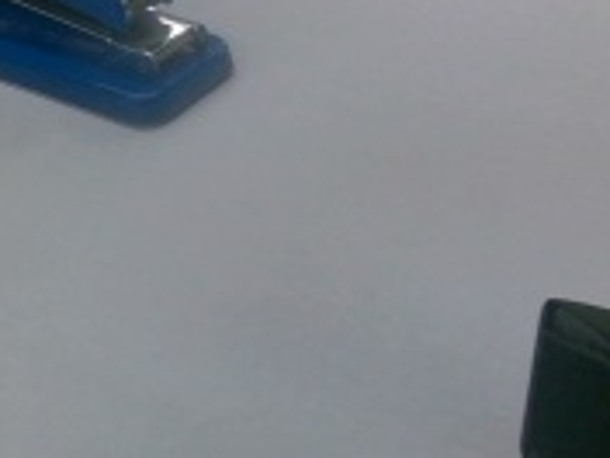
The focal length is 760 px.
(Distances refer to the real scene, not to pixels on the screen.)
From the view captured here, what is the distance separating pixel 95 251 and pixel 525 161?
124 mm

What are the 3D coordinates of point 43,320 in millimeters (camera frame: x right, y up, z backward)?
(-64, -22, -175)

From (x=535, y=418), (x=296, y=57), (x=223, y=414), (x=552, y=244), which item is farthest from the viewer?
(x=296, y=57)

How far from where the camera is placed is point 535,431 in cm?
9.9

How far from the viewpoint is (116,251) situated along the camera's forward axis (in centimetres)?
19.4

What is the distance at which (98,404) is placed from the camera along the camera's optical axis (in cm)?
15.8

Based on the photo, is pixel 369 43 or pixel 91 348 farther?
pixel 369 43

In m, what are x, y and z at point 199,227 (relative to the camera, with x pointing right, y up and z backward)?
(-0.029, 0.000, -0.203)

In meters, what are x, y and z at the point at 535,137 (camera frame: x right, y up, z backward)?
(0.066, 0.026, -0.239)

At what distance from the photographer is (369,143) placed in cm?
23.5

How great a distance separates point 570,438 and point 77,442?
9.9cm

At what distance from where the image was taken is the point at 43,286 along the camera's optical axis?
18.4 centimetres

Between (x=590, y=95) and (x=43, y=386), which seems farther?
(x=590, y=95)

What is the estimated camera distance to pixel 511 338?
17.9 centimetres

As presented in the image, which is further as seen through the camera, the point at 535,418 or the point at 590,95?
the point at 590,95

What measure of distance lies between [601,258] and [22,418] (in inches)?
5.67

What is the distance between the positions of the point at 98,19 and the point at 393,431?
160mm

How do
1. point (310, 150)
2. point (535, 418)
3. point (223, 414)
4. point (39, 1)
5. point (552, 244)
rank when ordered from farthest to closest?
1. point (39, 1)
2. point (310, 150)
3. point (552, 244)
4. point (223, 414)
5. point (535, 418)

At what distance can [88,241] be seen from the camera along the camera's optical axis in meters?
0.20

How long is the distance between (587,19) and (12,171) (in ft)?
0.69

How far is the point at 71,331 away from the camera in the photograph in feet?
0.57

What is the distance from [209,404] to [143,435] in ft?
0.05

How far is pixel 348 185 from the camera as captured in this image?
8.61 inches
